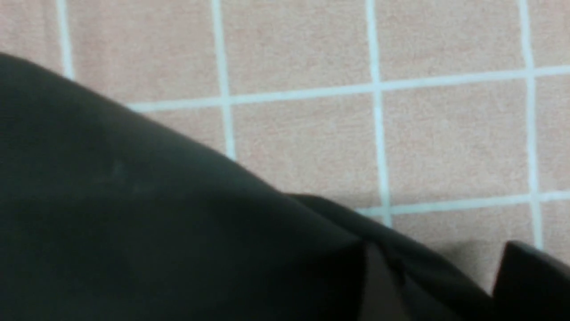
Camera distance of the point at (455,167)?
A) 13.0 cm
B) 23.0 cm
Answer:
A
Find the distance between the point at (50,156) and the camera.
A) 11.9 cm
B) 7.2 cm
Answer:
A
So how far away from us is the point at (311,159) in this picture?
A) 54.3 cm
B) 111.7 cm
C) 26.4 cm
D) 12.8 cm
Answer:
D
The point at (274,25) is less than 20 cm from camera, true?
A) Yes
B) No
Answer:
A
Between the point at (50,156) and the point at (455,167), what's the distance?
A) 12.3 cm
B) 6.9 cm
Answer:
A
